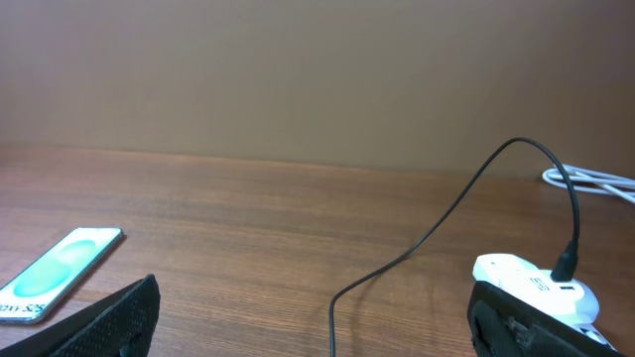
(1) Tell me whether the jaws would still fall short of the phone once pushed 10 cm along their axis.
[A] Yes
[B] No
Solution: [A] Yes
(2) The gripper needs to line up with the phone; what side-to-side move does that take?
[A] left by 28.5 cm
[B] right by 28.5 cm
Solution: [A] left by 28.5 cm
